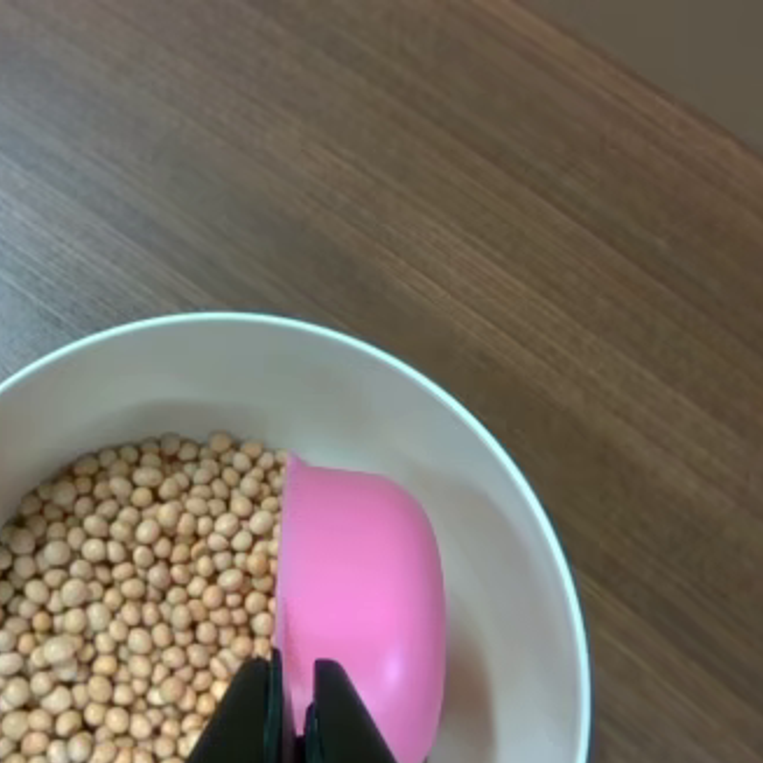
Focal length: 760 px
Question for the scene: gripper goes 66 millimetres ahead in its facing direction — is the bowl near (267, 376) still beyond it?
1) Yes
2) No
1)
